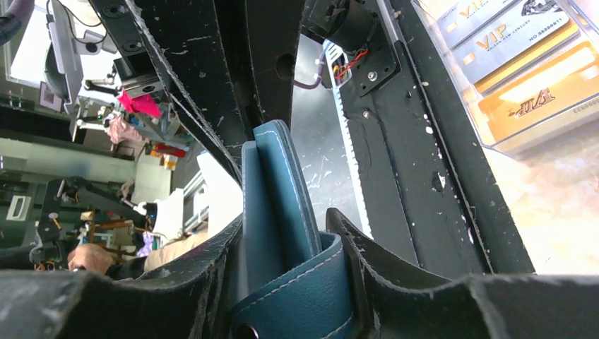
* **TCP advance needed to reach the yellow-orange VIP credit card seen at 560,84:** 5.0 in
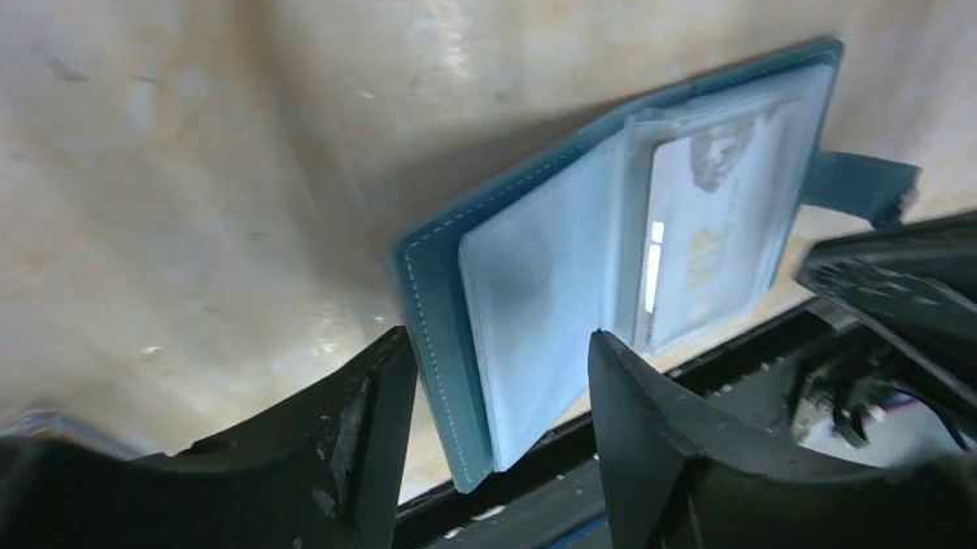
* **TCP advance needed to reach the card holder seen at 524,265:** 0.4 in
